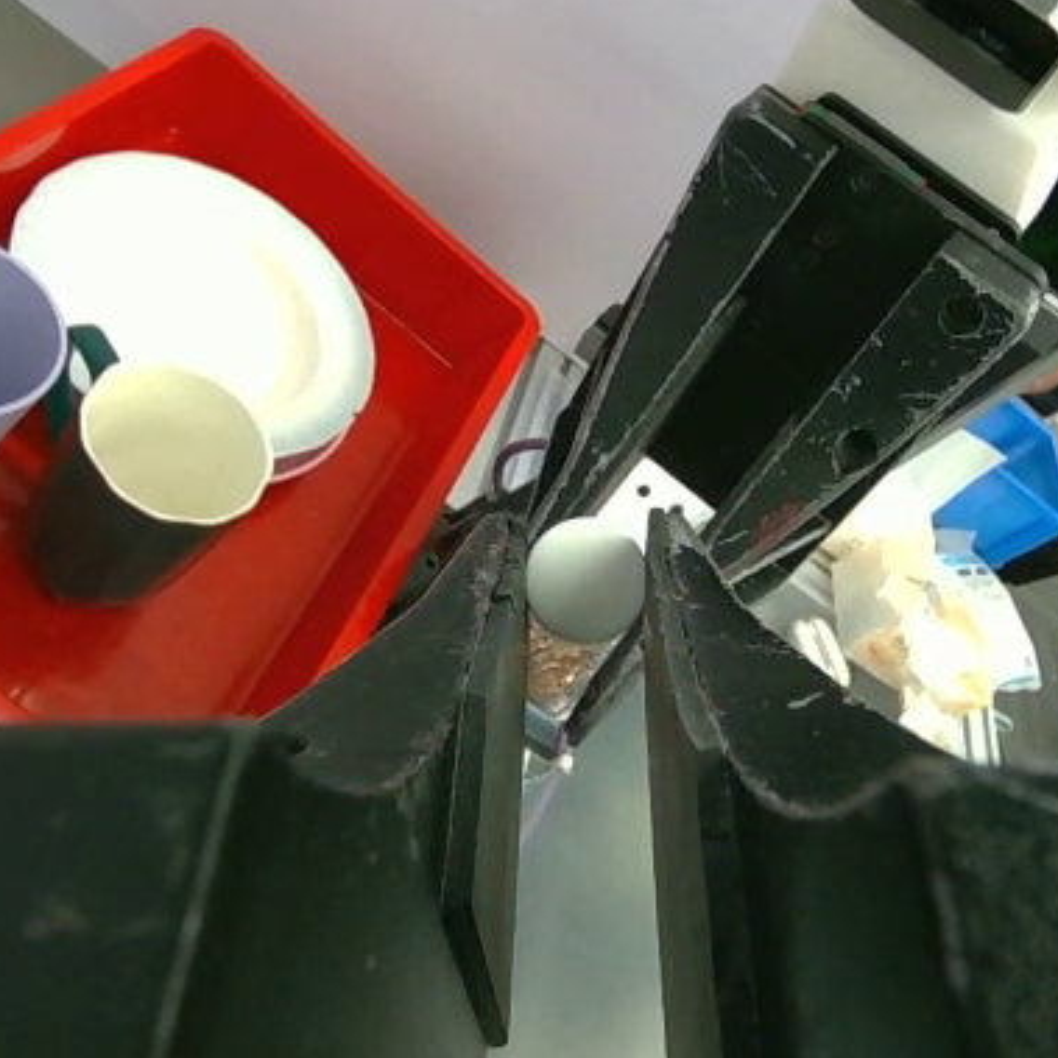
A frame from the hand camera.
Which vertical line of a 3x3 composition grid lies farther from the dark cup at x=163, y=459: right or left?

right

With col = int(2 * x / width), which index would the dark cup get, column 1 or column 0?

column 0

